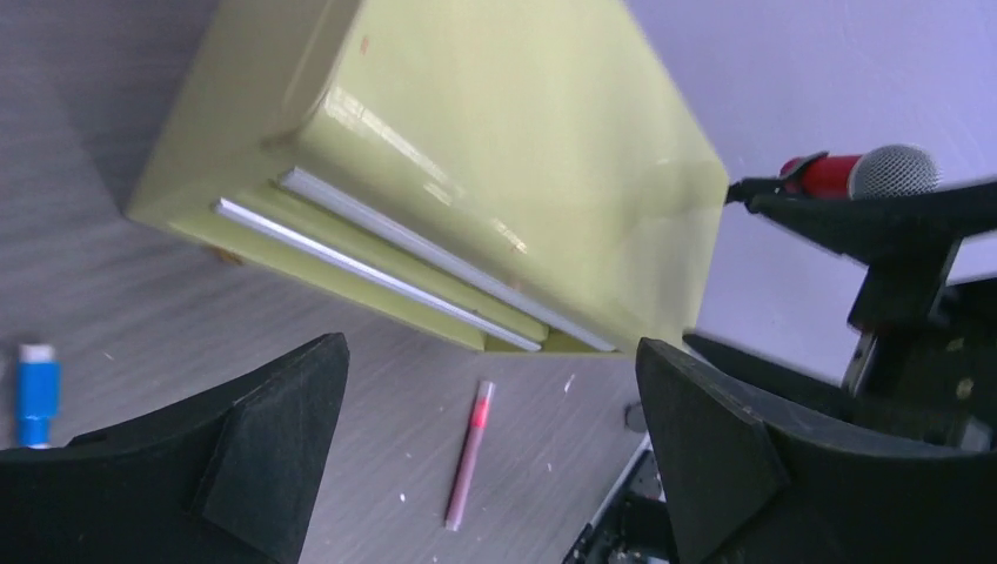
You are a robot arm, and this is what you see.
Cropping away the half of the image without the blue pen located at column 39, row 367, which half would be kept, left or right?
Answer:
Left.
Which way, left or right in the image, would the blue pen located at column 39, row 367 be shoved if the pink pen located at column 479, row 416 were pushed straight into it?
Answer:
Left.
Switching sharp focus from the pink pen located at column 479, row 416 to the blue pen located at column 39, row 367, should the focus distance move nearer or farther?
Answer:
Nearer.
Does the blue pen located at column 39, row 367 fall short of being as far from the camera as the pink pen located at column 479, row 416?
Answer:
Yes.
